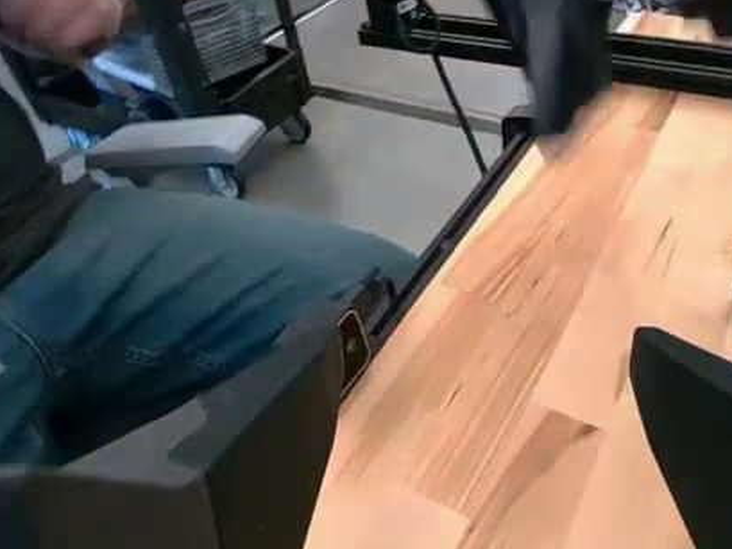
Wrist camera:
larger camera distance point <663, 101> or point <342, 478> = point <663, 101>
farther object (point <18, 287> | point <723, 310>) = point <18, 287>
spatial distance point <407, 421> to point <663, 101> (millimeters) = 396
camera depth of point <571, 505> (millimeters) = 274
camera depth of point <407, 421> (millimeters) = 326
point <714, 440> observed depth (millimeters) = 76
